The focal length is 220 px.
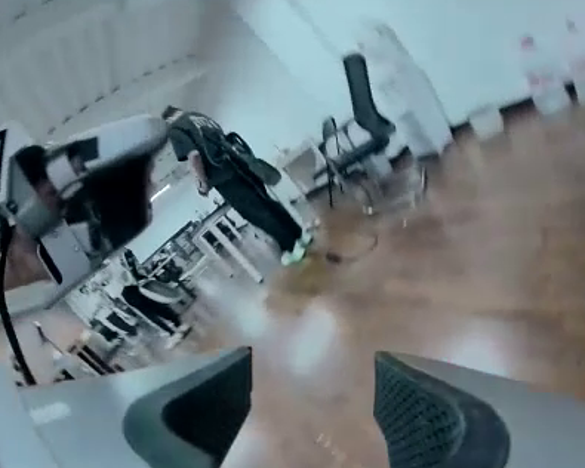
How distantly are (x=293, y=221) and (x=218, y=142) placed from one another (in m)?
0.709

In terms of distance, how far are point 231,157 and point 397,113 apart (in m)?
1.191

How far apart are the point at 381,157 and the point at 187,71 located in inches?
101.55

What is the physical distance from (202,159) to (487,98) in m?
1.899

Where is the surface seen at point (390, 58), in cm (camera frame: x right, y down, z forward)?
(60.6, -116.1, 117.3)

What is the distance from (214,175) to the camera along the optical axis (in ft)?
4.423

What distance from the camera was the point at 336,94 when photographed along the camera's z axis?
170.7 centimetres

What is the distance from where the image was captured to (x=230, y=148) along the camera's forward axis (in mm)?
1335

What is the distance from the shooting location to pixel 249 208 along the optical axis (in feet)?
4.724

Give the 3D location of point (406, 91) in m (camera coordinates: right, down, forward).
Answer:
(0.722, -0.951, 1.220)

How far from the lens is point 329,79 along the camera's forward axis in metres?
1.651

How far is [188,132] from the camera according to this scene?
125.8 cm

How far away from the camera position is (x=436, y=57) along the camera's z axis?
1094 millimetres

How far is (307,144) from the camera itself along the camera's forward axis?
239.4 centimetres

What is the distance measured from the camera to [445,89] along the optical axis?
1207 millimetres

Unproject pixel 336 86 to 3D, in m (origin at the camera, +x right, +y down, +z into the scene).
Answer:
(0.345, -1.233, 1.661)

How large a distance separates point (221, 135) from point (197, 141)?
15.2 centimetres

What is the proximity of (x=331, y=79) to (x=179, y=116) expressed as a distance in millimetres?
1211
